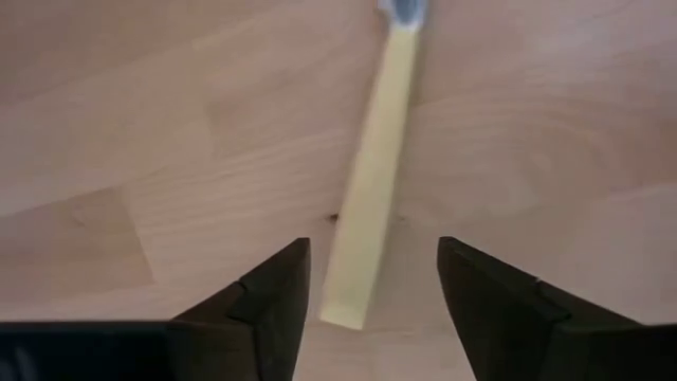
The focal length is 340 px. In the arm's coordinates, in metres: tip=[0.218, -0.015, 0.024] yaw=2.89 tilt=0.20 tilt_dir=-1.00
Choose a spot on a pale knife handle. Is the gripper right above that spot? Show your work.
Pale knife handle: pixel (369, 181)
Spot straight below the gripper: (377, 223)
Error right in the image ≈ -0.003 m
Error up in the image ≈ 0.017 m
Image right, in the arm's axes = (cos(yaw), sin(yaw)) = (cos(2.89), sin(2.89)) = (-0.969, 0.249)
Image up, in the arm's axes = (-sin(yaw), cos(yaw)) = (-0.249, -0.969)
Move = error right * image right + error up * image up = -0.003 * (-0.969, 0.249) + 0.017 * (-0.249, -0.969) = (-0.001, -0.017) m
Target = tip + move = (0.218, -0.015) + (-0.001, -0.017) = (0.217, -0.032) m
Length of the move = sqrt((-0.001)^2 + (-0.017)^2) = 0.017 m
Lined up (within 0.02 m)? 0.017 < 0.02, so yes
